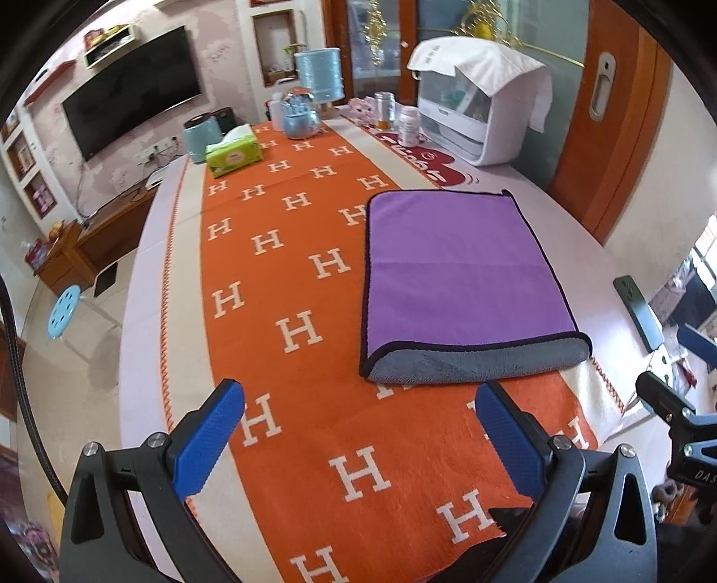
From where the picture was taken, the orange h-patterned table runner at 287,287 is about 35.7 centimetres away.
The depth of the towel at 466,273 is 34.9 centimetres.
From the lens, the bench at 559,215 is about 43.7 centimetres away.
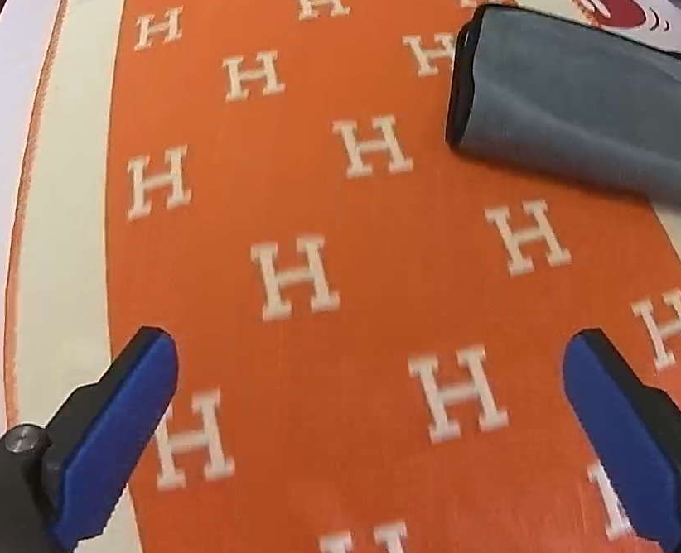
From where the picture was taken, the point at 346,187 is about 32.8 centimetres away.
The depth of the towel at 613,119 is 33.5 centimetres.
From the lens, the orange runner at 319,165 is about 33.5 centimetres away.
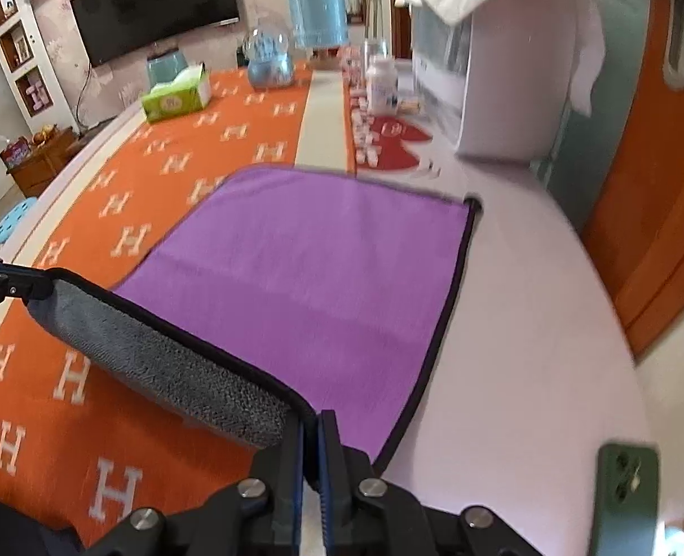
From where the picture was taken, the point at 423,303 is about 27.0 centimetres away.
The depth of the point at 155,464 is 18.6 centimetres.
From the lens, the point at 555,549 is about 14.1 centimetres away.
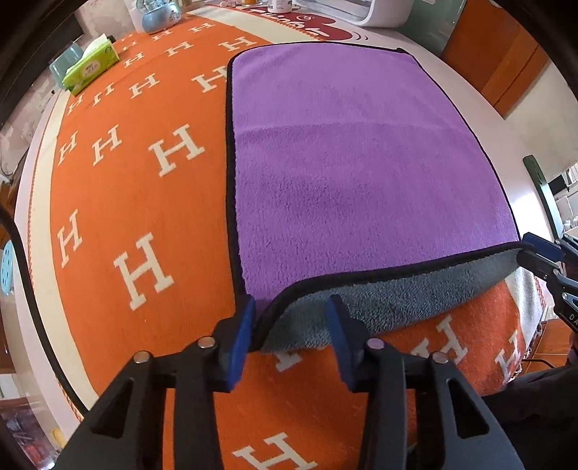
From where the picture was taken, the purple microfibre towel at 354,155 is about 16.0 centimetres away.
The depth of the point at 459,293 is 12.3 centimetres.
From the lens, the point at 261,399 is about 11.9 centimetres away.
